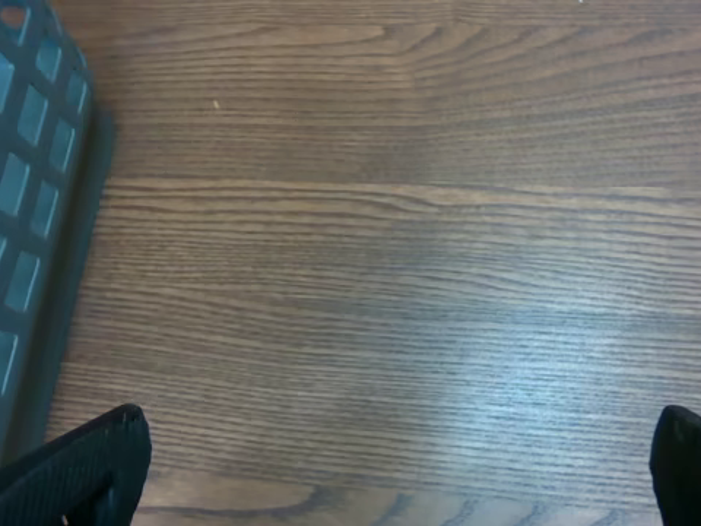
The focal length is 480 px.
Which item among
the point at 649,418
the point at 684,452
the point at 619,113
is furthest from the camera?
the point at 619,113

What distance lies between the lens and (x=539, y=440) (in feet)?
0.696

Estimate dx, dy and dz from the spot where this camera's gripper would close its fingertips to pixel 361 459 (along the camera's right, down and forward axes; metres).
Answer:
(-0.003, 0.058, 0.127)

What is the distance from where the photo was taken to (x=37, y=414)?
0.247 m

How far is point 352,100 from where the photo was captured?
0.297 metres

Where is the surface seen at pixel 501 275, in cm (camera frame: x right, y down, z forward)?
(7.9, 0.7, 24.2)

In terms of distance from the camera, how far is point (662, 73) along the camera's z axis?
0.893 ft

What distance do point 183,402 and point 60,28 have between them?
0.196 m

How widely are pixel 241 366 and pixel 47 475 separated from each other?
17.7 centimetres

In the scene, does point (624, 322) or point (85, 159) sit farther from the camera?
point (85, 159)

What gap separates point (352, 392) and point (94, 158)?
0.670ft

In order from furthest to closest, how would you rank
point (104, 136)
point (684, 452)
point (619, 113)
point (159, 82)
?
1. point (159, 82)
2. point (104, 136)
3. point (619, 113)
4. point (684, 452)

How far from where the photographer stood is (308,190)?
27.8 centimetres

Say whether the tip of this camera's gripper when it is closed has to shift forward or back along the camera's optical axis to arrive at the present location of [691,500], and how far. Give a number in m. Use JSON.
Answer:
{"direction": "back", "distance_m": 0.025}

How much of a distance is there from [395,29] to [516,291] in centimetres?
19.4

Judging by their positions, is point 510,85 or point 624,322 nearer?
point 624,322

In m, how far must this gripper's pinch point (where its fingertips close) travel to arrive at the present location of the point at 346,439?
0.141

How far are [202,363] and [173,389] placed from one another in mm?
19

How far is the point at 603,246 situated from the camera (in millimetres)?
240

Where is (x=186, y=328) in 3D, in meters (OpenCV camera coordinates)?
(-0.086, 0.034, 0.259)

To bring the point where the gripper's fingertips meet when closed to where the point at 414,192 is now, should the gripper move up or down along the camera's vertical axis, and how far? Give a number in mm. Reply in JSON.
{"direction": "up", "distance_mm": 74}

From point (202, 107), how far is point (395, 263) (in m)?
0.165

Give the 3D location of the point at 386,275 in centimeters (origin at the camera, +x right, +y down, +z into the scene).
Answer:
(1.9, 0.7, 25.2)

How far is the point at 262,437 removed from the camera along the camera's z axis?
0.764 feet

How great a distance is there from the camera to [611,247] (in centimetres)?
23.9

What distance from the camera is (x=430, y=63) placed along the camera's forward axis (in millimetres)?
299

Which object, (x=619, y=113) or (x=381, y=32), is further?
(x=381, y=32)
